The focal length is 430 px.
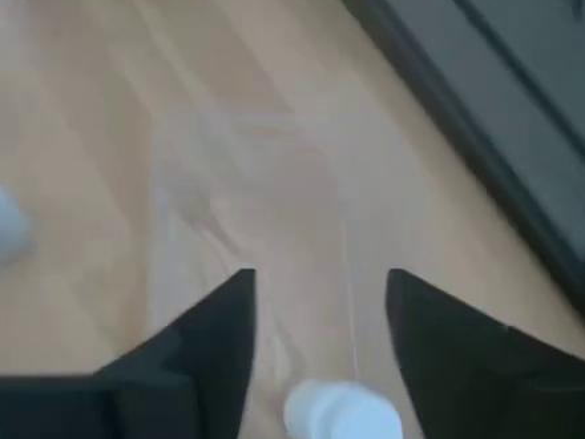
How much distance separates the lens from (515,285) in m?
0.332

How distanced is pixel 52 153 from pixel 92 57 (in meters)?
0.075

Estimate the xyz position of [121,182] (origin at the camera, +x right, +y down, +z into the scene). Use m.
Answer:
(-0.109, -0.023, 0.270)

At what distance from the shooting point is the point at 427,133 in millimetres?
351

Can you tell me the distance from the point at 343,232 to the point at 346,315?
0.058 metres

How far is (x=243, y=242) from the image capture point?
28.1cm

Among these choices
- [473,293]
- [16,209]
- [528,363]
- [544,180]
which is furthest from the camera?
[544,180]

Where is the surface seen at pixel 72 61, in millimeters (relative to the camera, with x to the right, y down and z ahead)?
(-149, -106, 284)

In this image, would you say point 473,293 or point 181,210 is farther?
point 473,293

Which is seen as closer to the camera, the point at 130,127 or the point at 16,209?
the point at 16,209

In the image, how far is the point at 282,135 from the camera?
1.027ft

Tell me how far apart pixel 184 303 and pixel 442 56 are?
0.910 feet

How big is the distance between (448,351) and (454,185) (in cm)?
28.8

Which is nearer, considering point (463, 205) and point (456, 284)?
point (456, 284)

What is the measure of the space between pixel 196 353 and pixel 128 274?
0.682 feet

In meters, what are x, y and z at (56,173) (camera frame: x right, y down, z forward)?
(-0.147, -0.028, 0.260)

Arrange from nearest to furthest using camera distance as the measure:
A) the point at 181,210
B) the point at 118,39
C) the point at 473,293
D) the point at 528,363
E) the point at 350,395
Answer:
the point at 528,363, the point at 350,395, the point at 181,210, the point at 118,39, the point at 473,293

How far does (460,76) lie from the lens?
0.356 m

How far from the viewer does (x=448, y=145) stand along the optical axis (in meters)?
0.353

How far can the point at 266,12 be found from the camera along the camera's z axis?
1.119 feet

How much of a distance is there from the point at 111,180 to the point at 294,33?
18.4 cm

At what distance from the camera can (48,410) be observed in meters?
0.033

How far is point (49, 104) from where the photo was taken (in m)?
0.271
